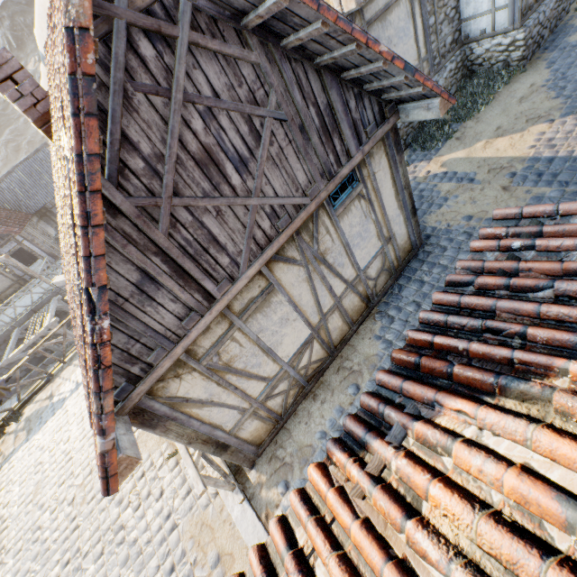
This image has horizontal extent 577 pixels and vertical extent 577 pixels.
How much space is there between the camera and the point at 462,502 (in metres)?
1.24

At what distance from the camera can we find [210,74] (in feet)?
8.68

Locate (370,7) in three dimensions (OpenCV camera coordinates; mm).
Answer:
(2003, -6818, 7004)

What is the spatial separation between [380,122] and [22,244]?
88.0 feet

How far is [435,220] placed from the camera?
268 inches

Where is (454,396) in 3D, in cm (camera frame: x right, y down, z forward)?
(90, 58, 156)

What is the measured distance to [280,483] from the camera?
483 cm

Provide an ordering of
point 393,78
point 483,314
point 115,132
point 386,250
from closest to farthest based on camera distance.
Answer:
1. point 483,314
2. point 115,132
3. point 393,78
4. point 386,250

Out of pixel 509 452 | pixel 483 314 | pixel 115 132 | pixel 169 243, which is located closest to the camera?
pixel 509 452

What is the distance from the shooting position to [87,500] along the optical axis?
21.5ft

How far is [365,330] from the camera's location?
587 centimetres

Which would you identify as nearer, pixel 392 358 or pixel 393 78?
pixel 392 358

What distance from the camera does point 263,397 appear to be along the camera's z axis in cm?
484

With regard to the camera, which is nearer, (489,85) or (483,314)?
(483,314)

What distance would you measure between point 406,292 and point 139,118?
5330 mm

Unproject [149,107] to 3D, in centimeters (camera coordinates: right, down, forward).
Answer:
(-118, -153, 244)

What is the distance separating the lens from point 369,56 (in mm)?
2990

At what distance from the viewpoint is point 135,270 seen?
2.78 m

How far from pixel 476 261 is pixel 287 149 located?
236 cm

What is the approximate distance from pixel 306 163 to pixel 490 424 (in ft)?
10.5

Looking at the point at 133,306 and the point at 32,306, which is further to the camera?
the point at 32,306

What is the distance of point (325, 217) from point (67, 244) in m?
3.77

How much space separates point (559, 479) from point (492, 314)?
91 cm
